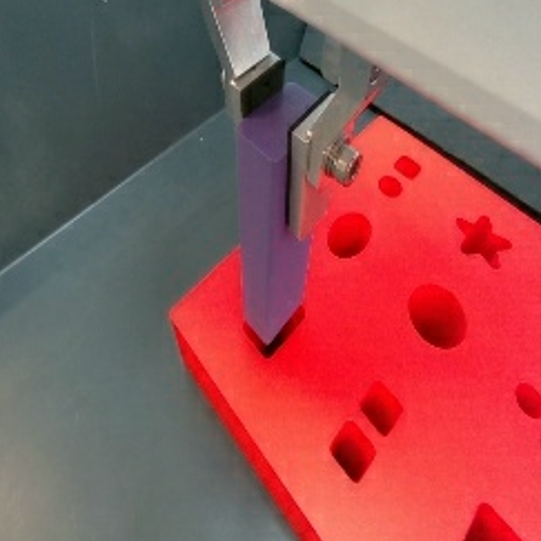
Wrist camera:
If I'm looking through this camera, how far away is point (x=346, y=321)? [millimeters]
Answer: around 214 millimeters
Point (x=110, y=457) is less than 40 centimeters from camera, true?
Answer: yes
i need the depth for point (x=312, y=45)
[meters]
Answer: around 0.426 meters
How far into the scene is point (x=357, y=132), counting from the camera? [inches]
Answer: around 14.9 inches
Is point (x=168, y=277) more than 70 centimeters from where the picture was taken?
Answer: no
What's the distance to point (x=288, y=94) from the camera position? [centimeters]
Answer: around 13.8 centimeters
